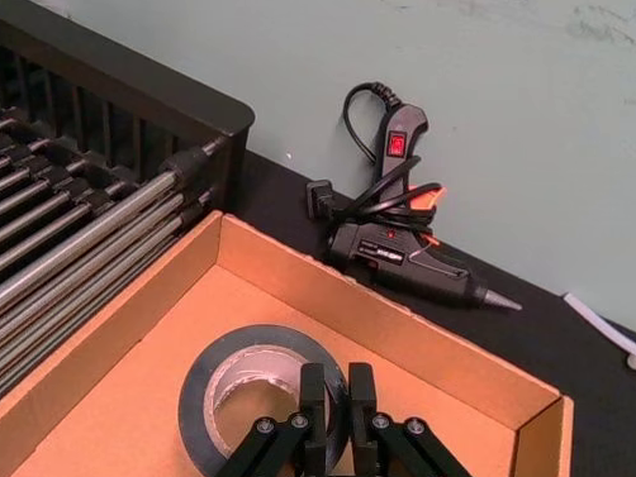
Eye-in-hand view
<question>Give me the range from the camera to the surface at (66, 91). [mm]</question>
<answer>Approximately 306 mm</answer>
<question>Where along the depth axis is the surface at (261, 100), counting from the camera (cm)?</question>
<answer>Approximately 36.0 cm</answer>
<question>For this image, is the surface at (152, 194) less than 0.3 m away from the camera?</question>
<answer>Yes</answer>
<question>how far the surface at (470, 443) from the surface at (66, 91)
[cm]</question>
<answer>Approximately 30.8 cm</answer>
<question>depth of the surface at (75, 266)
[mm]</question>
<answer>Approximately 196 mm</answer>
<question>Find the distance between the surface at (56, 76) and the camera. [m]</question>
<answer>Approximately 0.293 m</answer>
